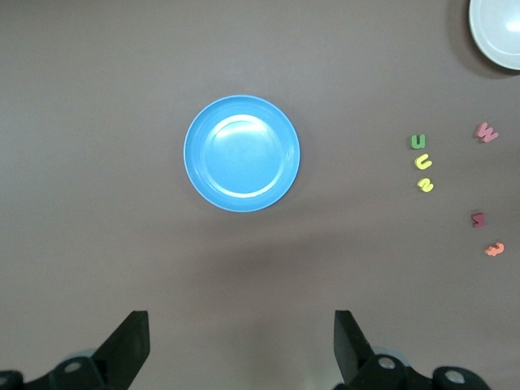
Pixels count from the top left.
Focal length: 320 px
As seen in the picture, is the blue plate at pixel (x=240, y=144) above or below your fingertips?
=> above
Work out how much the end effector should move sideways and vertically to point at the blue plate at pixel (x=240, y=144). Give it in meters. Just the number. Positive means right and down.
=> -0.028, -0.122
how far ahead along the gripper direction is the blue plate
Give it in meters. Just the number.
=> 0.396
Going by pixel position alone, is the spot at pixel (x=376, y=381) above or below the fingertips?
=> below
